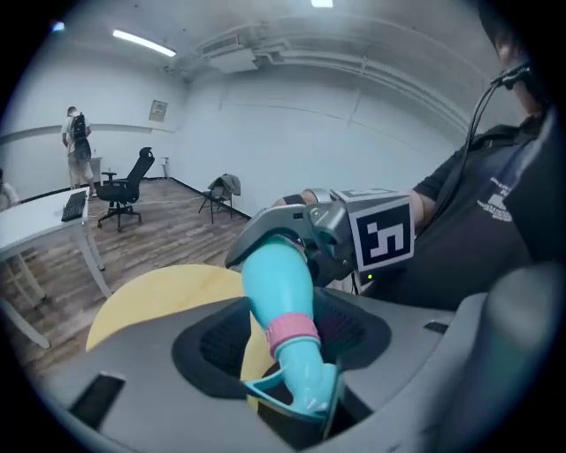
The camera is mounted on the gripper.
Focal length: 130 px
**Question:** Which is further off, the point at (303, 159) or the point at (199, 261)?
**Answer:** point at (303, 159)

**Question:** Which is farther out, the point at (172, 220) or the point at (194, 147)?
**Answer:** point at (194, 147)

**Question:** Quick one: depth of the point at (200, 222), in m?
**Answer:** 2.23

**Question:** From this vantage point, how far off is the point at (381, 136), in m?
**Answer:** 1.70

